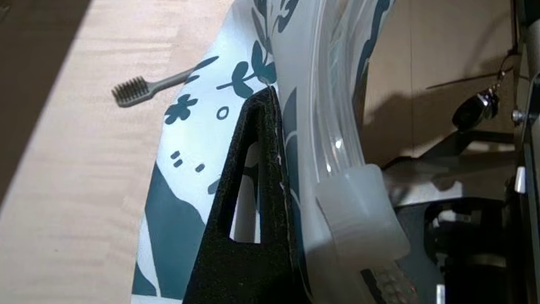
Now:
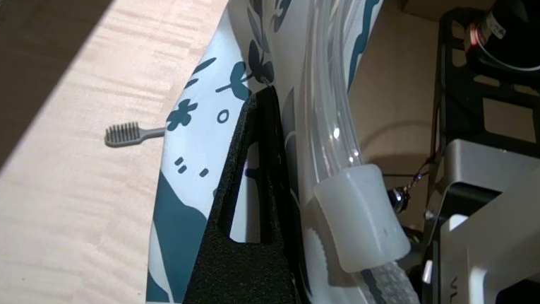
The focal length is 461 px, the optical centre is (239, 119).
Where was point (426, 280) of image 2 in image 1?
[519, 189]
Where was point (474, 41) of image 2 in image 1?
out of view
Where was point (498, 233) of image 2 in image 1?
out of view
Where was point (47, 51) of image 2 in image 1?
[54, 26]
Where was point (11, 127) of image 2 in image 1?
[29, 107]
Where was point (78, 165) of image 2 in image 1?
[94, 131]
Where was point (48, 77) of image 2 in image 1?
[57, 51]
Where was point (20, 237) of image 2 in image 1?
[49, 212]
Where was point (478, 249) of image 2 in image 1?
out of view
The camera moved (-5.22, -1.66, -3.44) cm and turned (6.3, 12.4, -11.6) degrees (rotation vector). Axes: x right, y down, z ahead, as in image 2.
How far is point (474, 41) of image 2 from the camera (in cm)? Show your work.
Match in image 1: out of view, so can't triangulate
Depth ≈ 55.6 cm
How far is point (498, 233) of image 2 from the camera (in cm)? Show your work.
Match in image 1: out of view, so can't triangulate
Depth ≈ 34.9 cm
